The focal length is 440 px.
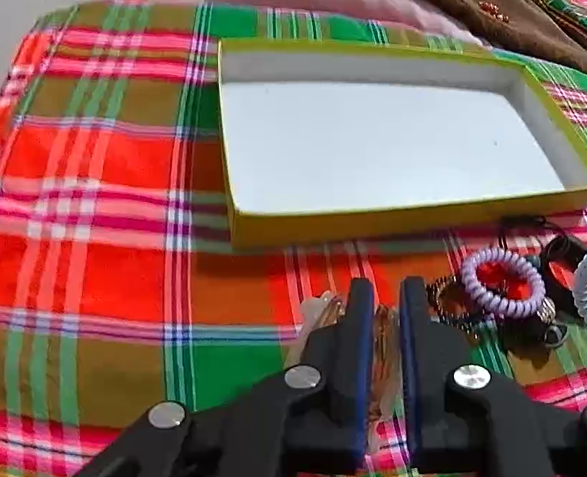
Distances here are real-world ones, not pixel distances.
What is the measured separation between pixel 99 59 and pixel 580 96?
18.94 inches

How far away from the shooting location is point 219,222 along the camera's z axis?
0.814 ft

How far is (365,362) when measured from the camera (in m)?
0.089

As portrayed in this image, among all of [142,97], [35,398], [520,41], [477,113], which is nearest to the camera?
[35,398]

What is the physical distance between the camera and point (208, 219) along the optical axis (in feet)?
0.814

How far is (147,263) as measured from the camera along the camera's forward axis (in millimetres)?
225

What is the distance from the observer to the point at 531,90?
34.4 centimetres

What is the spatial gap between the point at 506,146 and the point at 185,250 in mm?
258

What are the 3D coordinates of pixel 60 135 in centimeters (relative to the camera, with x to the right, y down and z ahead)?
(-15.6, -6.0, 25.7)

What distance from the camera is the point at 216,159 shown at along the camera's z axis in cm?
27.3

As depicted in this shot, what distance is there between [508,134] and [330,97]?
15.5 centimetres

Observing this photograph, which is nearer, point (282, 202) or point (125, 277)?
point (125, 277)

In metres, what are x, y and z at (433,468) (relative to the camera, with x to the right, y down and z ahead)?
(0.023, 0.042, 0.069)

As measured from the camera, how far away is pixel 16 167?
23.8cm

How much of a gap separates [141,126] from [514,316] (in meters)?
0.256

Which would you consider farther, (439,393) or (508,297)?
(508,297)

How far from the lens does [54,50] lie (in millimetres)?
298

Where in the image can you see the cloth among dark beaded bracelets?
[452,303]
